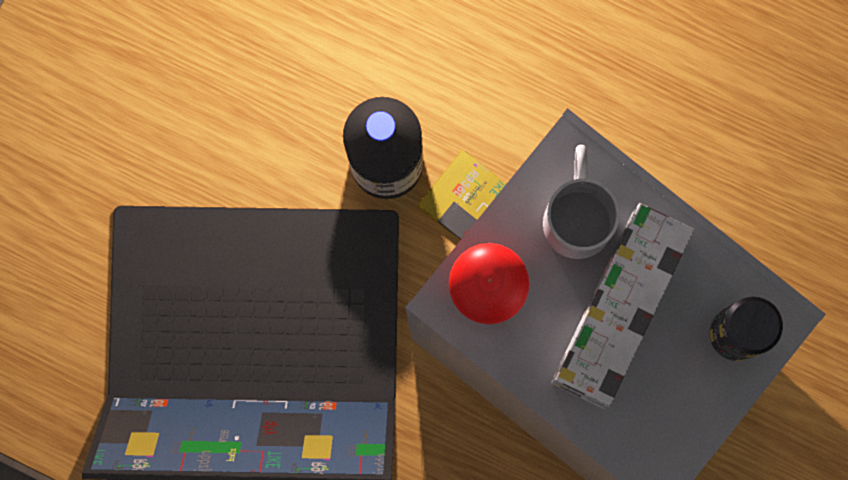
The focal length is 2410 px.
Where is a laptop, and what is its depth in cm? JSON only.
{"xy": [250, 345], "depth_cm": 286.1}
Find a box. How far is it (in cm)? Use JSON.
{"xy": [461, 194], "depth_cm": 286.1}
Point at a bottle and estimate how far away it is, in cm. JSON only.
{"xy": [384, 147], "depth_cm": 261.5}
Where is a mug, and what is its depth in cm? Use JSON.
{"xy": [581, 214], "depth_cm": 232.8}
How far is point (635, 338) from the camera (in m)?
2.229
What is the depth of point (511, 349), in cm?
232.0
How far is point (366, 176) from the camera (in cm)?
270.4
